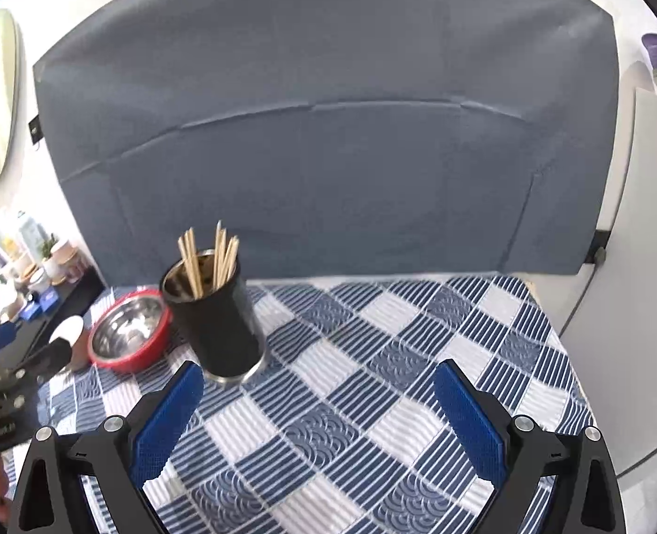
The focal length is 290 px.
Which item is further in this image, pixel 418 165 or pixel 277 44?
pixel 418 165

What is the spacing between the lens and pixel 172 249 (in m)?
0.515

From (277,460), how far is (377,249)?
370 mm

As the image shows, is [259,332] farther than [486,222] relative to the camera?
No

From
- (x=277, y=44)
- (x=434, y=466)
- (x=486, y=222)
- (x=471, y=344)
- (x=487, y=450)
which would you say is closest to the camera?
(x=487, y=450)

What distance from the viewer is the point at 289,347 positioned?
0.426 m

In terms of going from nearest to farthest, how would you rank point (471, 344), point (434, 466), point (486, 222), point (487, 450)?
point (487, 450) → point (434, 466) → point (471, 344) → point (486, 222)

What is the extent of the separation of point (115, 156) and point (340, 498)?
2.067 ft

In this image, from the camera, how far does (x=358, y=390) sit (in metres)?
0.360

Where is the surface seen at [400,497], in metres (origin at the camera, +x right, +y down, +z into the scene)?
(0.084, 0.251, 0.235)

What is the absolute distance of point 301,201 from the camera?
451 millimetres

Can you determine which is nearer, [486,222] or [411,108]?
[411,108]

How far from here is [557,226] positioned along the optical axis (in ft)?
1.429

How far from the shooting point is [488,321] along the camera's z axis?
17.10 inches

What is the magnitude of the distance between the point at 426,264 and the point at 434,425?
295 mm

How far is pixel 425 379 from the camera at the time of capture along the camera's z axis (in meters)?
0.361

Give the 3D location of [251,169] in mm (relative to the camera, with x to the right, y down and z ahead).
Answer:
(-117, -152, 418)

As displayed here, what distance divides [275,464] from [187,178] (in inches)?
17.53

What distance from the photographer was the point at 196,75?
324 millimetres

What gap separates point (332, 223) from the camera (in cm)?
47.4

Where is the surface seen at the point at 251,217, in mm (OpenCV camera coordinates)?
(-128, -84, 469)

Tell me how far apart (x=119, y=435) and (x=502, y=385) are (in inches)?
17.13

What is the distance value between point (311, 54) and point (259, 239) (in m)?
0.320
